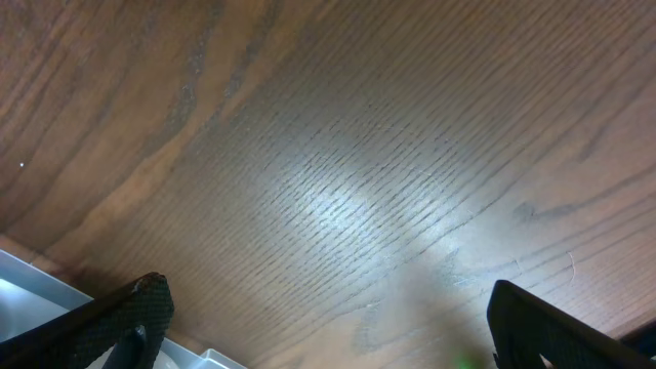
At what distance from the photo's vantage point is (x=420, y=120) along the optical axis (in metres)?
0.20

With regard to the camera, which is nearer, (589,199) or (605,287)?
(589,199)

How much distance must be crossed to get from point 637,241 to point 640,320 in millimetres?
99

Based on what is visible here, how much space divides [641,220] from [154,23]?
34.4cm

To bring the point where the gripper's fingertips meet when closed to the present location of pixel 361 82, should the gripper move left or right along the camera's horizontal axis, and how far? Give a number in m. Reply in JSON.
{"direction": "right", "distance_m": 0.020}

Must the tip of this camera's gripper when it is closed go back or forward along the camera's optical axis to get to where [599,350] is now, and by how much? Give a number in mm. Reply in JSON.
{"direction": "back", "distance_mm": 36}

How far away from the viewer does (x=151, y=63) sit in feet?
0.57

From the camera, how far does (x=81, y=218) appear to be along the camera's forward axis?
0.21 m

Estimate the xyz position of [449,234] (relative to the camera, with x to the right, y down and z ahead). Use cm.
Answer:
(8.9, 3.6, 23.6)

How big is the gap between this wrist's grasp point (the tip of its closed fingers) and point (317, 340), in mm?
209

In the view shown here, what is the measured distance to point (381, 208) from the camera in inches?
8.77

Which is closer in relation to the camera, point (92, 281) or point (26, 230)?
point (26, 230)

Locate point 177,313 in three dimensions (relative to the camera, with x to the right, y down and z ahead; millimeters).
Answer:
(-114, 101, 256)

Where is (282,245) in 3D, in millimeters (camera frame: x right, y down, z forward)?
(-30, 43, 232)

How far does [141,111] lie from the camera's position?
185 millimetres

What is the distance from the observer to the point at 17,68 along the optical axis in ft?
0.56

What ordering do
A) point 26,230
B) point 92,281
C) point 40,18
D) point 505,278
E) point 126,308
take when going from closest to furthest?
point 126,308 → point 40,18 → point 26,230 → point 92,281 → point 505,278

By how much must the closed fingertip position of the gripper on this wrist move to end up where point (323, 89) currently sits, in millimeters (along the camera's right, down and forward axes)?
(-1, -87, 90)

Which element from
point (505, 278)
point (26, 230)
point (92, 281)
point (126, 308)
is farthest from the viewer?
point (505, 278)

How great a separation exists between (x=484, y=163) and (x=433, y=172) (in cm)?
3.3

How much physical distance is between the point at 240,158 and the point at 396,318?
0.594ft

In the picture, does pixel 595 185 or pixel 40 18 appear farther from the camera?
pixel 595 185

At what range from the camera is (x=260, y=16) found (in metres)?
0.17

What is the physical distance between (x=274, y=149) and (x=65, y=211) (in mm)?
142

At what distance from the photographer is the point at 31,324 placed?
0.798ft

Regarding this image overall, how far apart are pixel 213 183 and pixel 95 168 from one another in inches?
2.75

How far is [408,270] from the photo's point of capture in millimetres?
249
